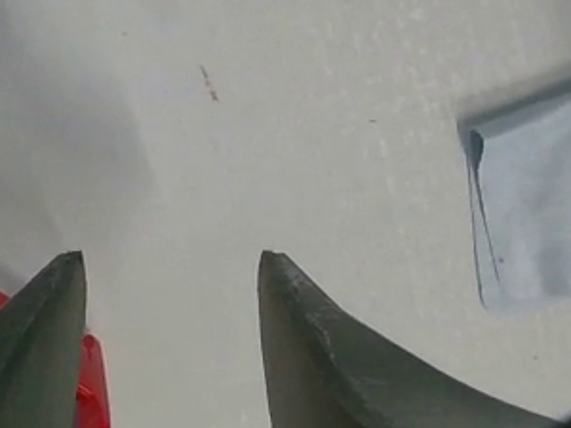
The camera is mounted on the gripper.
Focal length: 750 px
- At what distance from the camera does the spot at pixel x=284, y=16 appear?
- Roughly 182 mm.
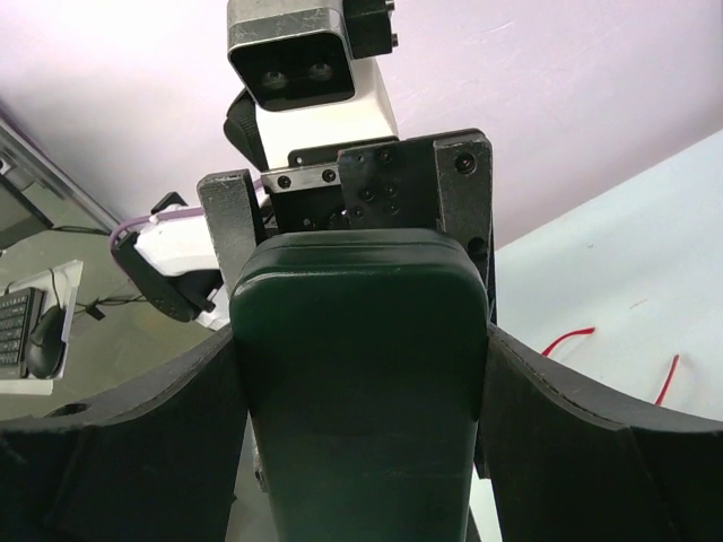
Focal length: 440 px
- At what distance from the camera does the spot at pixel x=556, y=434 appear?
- Roughly 80 mm.
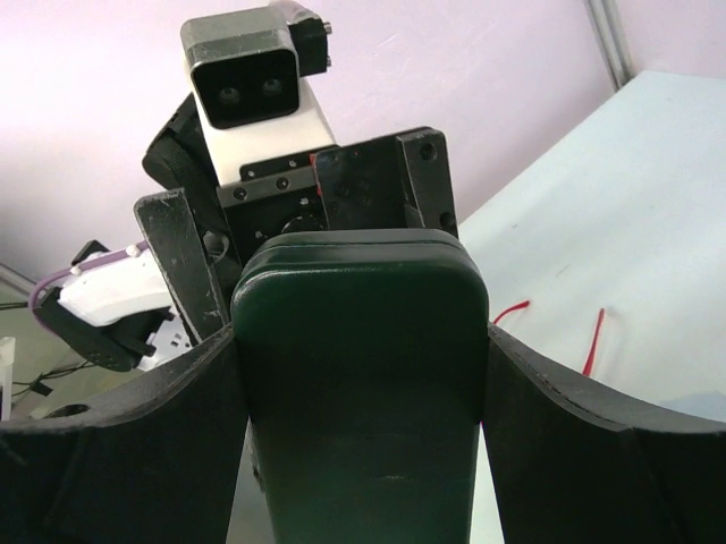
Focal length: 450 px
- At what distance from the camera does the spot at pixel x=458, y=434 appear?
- Roughly 134 mm.
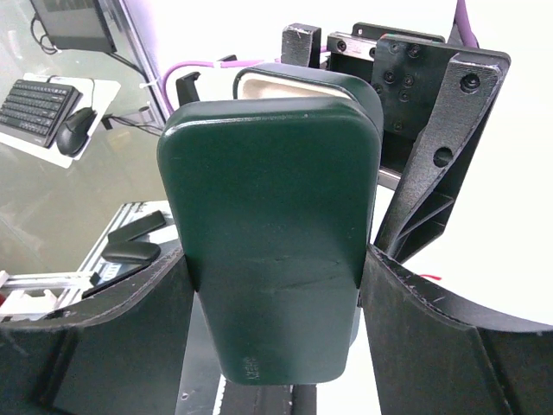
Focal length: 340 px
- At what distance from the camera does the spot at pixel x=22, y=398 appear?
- Roughly 52 mm.
